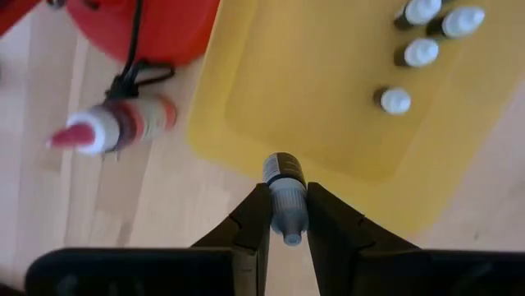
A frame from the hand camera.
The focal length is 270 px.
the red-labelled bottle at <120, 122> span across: 3.1 centimetres
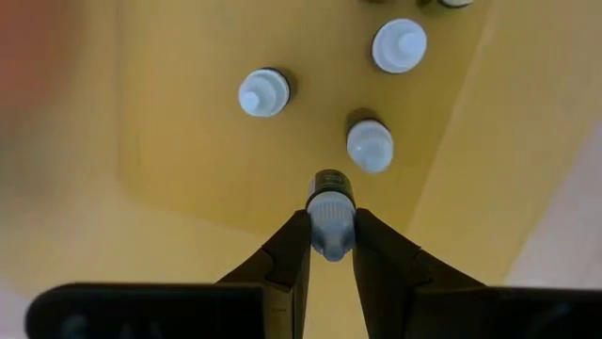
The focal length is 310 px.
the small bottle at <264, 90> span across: 1.9 centimetres
